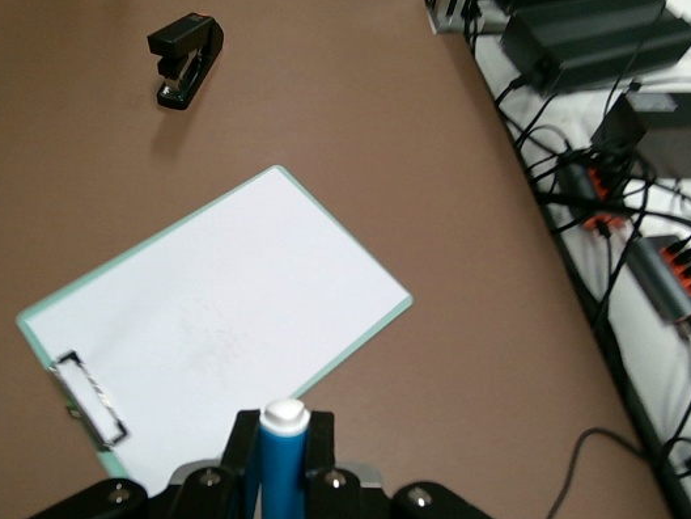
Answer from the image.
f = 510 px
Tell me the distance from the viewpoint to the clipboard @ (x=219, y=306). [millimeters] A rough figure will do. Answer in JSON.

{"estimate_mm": 482}

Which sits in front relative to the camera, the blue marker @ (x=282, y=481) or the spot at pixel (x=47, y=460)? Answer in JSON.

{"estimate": "blue marker @ (x=282, y=481)"}

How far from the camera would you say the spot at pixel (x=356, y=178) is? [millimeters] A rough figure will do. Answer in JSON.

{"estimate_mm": 585}

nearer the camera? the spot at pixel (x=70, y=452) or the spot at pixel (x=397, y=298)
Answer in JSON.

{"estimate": "spot at pixel (x=70, y=452)"}

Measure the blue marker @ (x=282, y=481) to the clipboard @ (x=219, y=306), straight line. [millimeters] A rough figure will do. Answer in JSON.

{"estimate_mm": 352}

